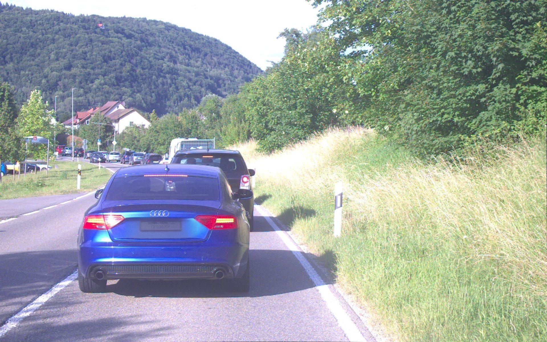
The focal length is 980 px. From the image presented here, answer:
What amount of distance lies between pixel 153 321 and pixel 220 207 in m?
1.38

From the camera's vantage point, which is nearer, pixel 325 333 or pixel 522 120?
pixel 325 333

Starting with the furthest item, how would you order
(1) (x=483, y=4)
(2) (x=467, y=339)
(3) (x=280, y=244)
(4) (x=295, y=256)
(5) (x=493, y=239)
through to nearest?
(1) (x=483, y=4) > (3) (x=280, y=244) > (4) (x=295, y=256) > (5) (x=493, y=239) > (2) (x=467, y=339)

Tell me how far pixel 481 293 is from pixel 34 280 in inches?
221

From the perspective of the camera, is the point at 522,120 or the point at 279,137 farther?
the point at 279,137

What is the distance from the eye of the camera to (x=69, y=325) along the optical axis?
870 cm

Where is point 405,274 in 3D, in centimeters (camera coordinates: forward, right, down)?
(1062, 145, 115)

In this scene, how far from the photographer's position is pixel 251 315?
938 centimetres

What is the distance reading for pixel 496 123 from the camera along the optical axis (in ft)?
77.5

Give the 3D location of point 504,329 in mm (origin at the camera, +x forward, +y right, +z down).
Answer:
(7085, 1692, 1169)

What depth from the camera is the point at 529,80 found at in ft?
75.8

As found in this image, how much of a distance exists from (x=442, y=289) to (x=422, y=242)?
14.8 feet

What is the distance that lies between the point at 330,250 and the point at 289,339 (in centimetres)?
690

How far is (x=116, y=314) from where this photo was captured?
929cm

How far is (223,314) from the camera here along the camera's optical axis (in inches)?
365

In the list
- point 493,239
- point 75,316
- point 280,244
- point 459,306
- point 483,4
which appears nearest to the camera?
point 459,306

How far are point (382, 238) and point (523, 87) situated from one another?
9.93m

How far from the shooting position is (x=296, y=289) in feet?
36.2

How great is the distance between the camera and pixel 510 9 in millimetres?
22944

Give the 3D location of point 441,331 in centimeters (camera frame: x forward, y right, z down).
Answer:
(753, 131, 125)

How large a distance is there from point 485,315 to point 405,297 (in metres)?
1.35

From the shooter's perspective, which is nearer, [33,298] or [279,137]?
[33,298]

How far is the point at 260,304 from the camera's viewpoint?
1007cm
